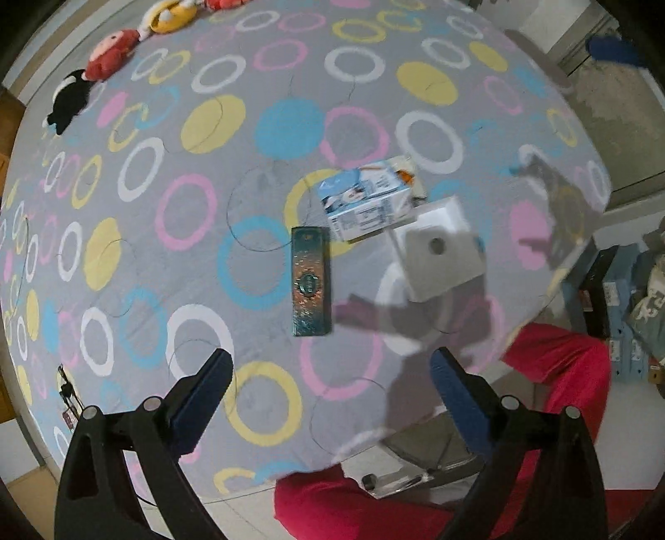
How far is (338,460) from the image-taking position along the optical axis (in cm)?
27.5

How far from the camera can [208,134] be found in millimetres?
293

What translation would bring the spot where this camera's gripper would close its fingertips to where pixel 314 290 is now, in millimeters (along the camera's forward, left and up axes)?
(134, 16, 24)

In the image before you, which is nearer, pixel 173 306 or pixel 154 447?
pixel 154 447

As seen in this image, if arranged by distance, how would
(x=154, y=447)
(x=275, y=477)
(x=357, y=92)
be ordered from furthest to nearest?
(x=357, y=92), (x=275, y=477), (x=154, y=447)

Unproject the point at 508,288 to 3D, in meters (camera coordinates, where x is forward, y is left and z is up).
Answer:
(0.287, -0.241, -0.012)

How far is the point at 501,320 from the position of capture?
28.5cm

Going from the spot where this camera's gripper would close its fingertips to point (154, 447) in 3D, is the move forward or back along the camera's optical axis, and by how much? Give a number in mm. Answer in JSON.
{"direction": "back", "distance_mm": 85}

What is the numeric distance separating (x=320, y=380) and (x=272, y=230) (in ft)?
0.588

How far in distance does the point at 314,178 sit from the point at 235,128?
14.4cm

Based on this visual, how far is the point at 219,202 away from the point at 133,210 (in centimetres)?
15.2

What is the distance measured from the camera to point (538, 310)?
0.975 ft

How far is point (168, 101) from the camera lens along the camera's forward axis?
0.977ft

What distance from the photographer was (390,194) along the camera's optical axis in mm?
221

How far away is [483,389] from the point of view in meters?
0.073

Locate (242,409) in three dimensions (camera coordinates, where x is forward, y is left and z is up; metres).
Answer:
(0.267, 0.106, -0.158)

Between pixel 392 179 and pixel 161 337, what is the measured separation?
1.084 ft

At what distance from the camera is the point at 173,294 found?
10.87 inches

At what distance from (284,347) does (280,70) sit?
41.7 centimetres

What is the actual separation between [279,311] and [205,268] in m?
0.104

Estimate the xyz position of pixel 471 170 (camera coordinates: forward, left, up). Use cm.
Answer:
(29.9, -19.9, 15.4)

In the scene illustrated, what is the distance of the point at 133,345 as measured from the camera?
0.882 feet

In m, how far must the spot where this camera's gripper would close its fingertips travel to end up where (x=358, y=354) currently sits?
0.157

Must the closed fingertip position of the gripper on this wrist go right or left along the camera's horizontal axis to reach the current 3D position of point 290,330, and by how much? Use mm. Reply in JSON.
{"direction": "left", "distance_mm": 45}

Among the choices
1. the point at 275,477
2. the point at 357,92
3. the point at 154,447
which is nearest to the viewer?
the point at 154,447

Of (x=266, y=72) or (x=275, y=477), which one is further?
(x=266, y=72)
